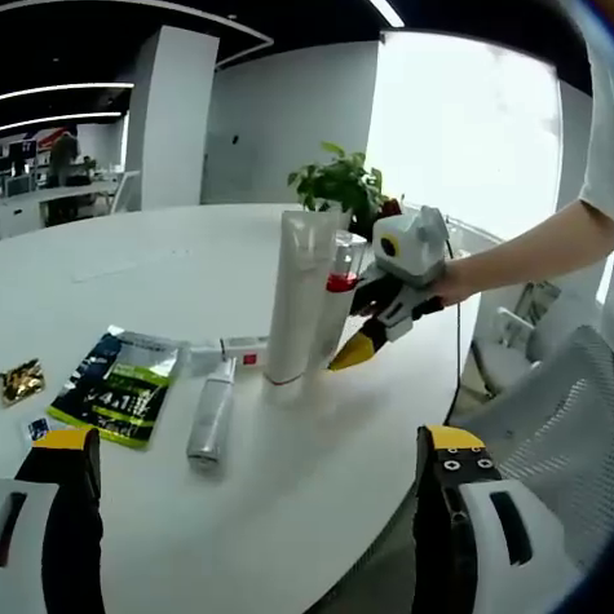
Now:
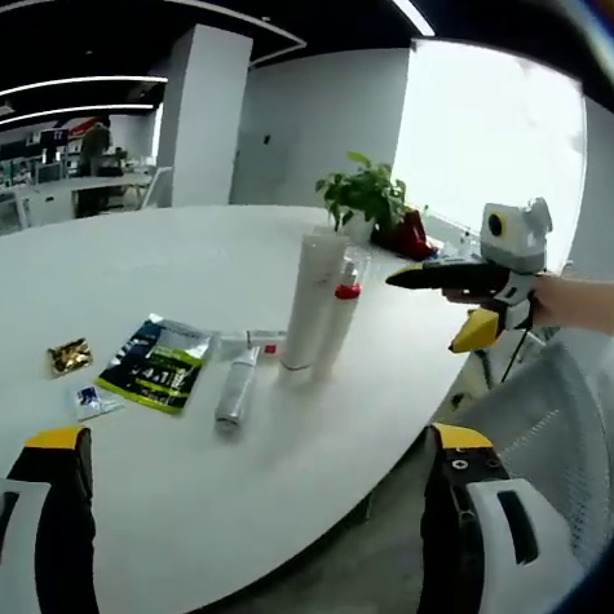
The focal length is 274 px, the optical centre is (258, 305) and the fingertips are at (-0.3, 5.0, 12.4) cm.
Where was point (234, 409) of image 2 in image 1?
[207, 441]
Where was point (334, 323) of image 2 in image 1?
[325, 323]
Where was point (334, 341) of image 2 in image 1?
[327, 345]
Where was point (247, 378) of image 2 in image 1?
[222, 399]
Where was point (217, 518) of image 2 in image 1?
[203, 577]
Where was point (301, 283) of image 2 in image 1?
[285, 275]
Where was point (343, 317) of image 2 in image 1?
[336, 315]
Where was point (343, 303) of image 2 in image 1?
[335, 297]
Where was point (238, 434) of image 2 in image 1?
[218, 471]
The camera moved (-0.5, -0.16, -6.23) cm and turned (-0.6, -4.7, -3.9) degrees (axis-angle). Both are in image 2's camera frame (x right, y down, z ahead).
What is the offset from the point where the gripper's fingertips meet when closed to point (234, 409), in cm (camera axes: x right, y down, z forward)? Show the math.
Same point in image 1: (207, 441)
Lens distortion: too large to triangulate
Depth by eye ≈ 25.9 cm
Right of the camera ≈ -2.4 cm
Down from the camera ≈ 10.3 cm
From the fingertips = (right, down, depth) - fingertips = (-2.4, 10.3, 25.9) - (-0.3, 5.0, 12.4) = (-2.1, 5.3, 13.5) cm
Would closing now pinch that exact spot? no
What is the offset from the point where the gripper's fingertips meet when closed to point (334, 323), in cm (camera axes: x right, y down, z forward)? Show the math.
Same point in image 1: (325, 323)
Lens distortion: small
Corrected for the turn = (325, 323) rotated by (0.6, 4.7, 3.9) degrees = (348, 326)
Parallax in x = 348 - 334 = 14 px
Pixels from centre = 348 - 258 = 90 px
Depth = (focal length · move right - pixels from centre · move ahead) / parallax = (274 · (-0.5) - 90 · (-6.23)) / 14 = (-137 - (-560.7)) / 14 = 423.7 / 14 = 30.3 cm
Right of the camera ≈ 8.6 cm
Down from the camera ≈ 2.0 cm
From the fingertips = (right, down, depth) - fingertips = (8.6, 2.0, 30.3) - (-0.3, 5.0, 12.4) = (8.9, -3.0, 17.9) cm
Would closing now pinch that exact spot? no
